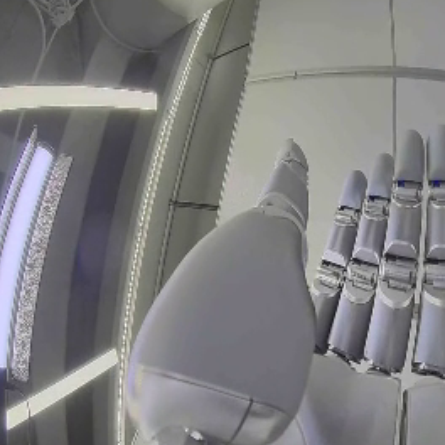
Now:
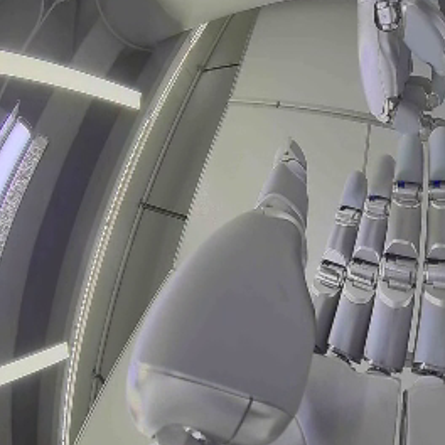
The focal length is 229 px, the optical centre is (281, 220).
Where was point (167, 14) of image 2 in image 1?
[170, 10]
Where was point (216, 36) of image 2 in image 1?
[222, 20]
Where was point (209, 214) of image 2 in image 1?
[242, 199]
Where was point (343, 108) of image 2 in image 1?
[364, 66]
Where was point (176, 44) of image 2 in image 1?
[183, 38]
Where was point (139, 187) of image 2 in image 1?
[167, 186]
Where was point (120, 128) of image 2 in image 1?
[142, 132]
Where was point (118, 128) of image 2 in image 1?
[140, 132]
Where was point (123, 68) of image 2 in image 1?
[136, 73]
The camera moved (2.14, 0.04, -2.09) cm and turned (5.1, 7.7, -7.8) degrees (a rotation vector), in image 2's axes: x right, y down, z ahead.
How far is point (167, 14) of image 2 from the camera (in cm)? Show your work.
In image 1: (170, 10)
Lens distortion: too large to triangulate
Depth by eye ≈ 135.4 cm
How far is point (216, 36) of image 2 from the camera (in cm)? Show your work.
In image 1: (222, 20)
Lens distortion: too large to triangulate
Depth by eye ≈ 216.0 cm
